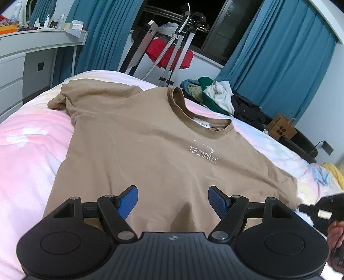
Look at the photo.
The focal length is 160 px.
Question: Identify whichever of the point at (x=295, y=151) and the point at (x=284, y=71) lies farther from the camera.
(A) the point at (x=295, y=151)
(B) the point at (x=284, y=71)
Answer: (B)

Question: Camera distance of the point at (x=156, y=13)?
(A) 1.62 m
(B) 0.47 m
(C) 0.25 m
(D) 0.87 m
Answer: (A)

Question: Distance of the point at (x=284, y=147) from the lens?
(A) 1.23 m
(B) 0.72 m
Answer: (B)

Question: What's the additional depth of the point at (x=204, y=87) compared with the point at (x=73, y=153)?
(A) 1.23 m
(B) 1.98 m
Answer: (A)

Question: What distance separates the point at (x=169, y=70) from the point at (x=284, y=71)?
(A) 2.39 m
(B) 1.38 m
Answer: (B)

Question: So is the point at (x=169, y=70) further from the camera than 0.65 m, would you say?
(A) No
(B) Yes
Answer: (B)

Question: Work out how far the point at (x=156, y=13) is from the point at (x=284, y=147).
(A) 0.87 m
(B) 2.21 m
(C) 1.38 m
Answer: (B)

